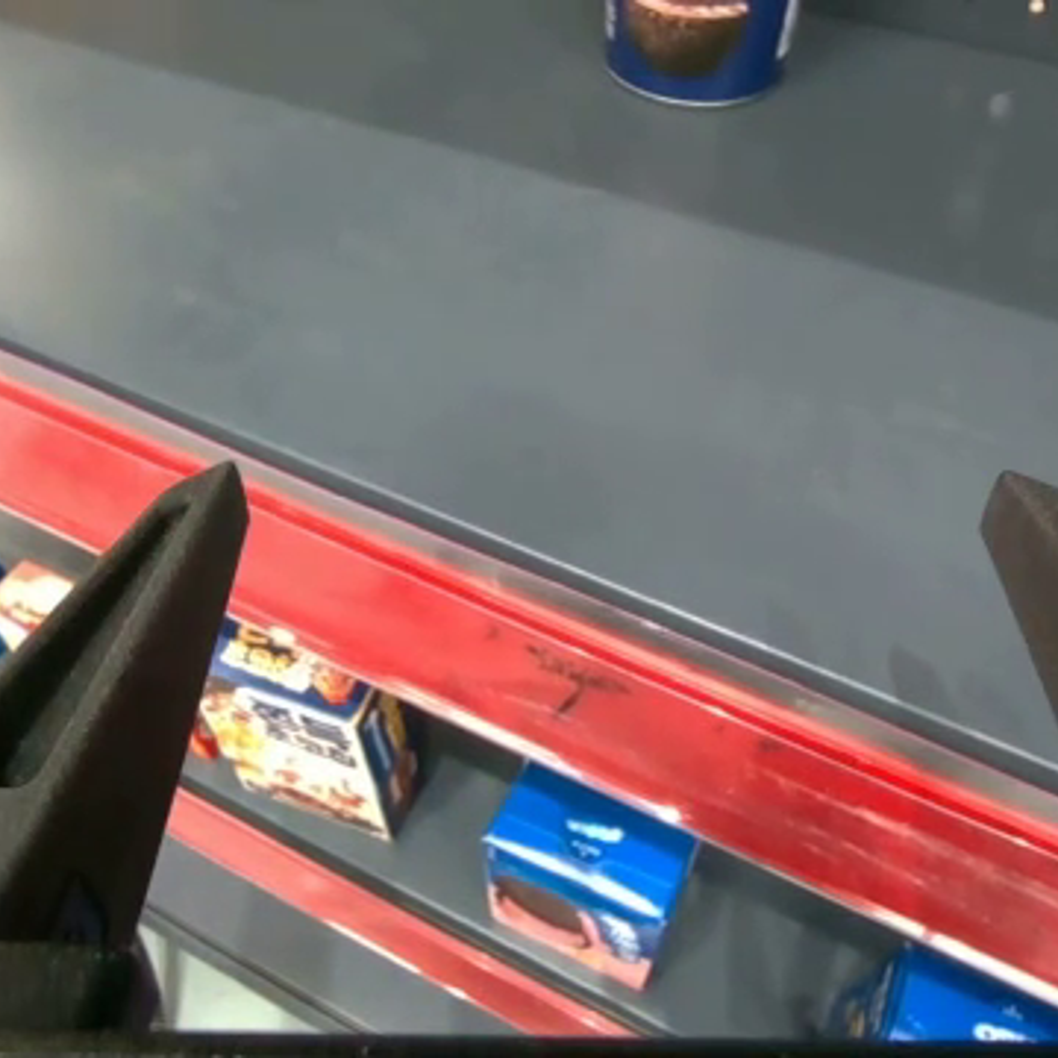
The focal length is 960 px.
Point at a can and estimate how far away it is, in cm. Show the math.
Pixel: (692, 48)
Edge pixels: (609, 52), (786, 52)
Apparent span = 786 - 609 = 177 px
Physical span ≈ 6.6 cm
Distance from the camera = focal length · physical span / apparent span = 960 · 6.6 / 177 = 35.8 cm
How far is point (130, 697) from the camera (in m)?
0.087
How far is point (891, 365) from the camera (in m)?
0.281
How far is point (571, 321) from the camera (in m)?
0.284
